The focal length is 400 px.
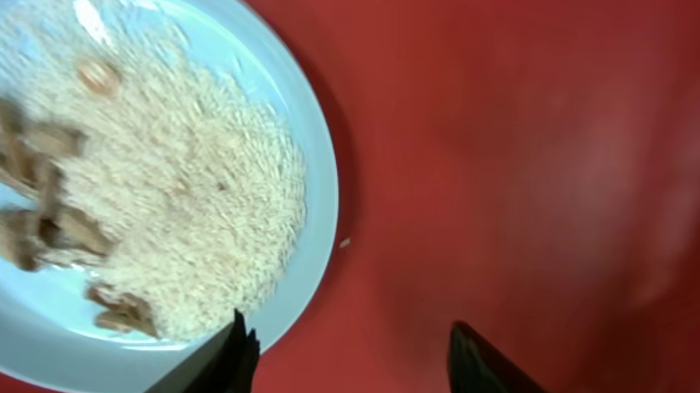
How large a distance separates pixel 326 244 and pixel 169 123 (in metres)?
0.081

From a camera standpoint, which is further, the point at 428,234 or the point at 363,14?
the point at 428,234

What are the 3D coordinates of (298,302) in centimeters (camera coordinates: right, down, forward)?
(-2.3, 4.7, 17.7)

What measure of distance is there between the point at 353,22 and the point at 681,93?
0.157m

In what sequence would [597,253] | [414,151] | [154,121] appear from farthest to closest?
[597,253], [414,151], [154,121]

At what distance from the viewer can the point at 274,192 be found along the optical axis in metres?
0.171

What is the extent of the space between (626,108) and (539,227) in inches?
2.68

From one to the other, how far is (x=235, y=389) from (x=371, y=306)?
121 mm

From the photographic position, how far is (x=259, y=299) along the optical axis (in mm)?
181

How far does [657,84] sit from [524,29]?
71mm

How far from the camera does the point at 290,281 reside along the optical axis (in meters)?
0.178

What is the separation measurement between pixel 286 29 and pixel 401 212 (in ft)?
0.309

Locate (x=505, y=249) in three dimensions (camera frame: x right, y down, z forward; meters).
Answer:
(0.077, 0.026, 0.196)

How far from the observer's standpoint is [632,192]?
0.195m

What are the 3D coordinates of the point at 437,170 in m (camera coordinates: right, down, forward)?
(0.041, -0.012, 0.183)

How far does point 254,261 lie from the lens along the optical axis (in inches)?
7.01

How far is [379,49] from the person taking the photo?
0.168 m

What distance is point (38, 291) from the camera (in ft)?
0.568

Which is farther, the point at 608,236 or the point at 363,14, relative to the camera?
the point at 608,236

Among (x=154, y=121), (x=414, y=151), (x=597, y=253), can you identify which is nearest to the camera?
(x=154, y=121)

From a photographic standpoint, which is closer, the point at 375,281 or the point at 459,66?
the point at 459,66

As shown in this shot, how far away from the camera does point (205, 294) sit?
18.0cm

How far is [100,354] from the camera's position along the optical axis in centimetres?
18.1
